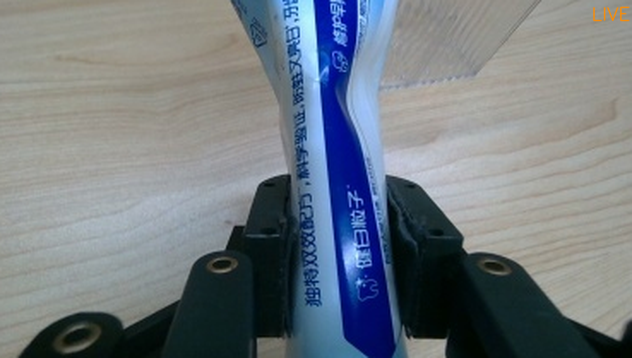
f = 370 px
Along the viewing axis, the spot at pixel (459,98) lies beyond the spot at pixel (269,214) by 0.145 meters.
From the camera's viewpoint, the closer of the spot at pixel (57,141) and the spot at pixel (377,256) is the spot at pixel (377,256).
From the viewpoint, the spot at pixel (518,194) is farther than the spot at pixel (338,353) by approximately 0.131 meters.
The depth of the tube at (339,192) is 0.081 meters.
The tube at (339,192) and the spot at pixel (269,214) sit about 0.017 meters from each other.
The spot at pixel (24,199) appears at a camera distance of 0.161 meters.
